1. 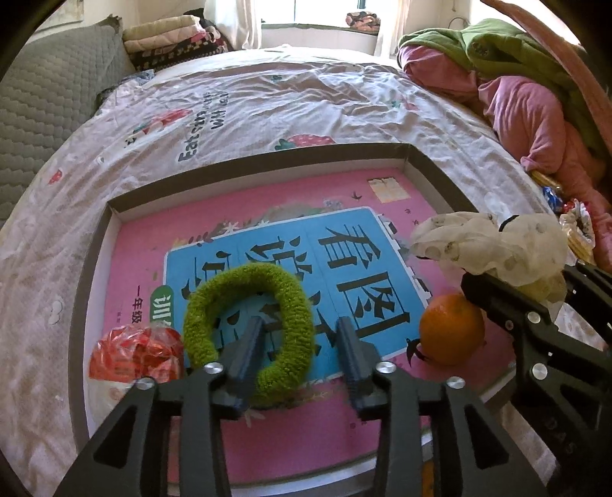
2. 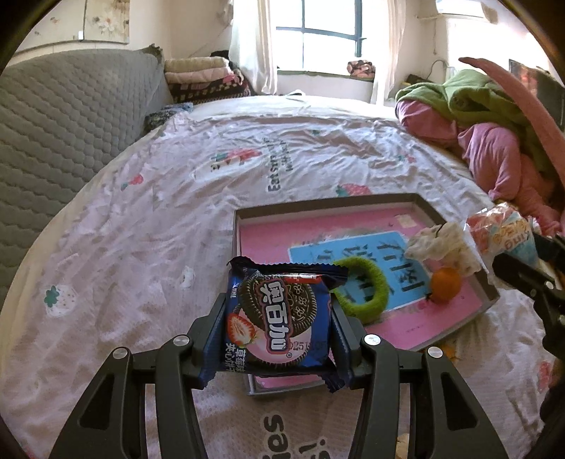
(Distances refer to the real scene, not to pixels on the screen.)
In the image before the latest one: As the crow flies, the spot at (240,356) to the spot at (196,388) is 2.4 centimeters.
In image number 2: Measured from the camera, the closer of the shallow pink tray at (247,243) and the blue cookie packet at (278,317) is the blue cookie packet.
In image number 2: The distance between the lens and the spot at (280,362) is 8.5 centimeters.
